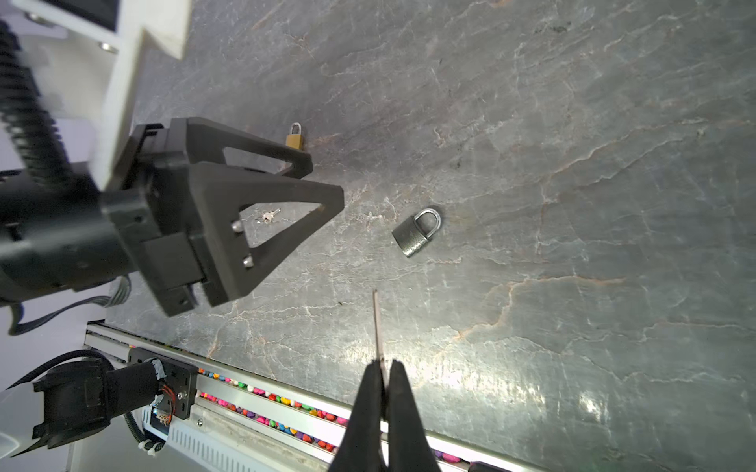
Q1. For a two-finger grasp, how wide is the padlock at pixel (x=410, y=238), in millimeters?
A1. 30 millimeters.

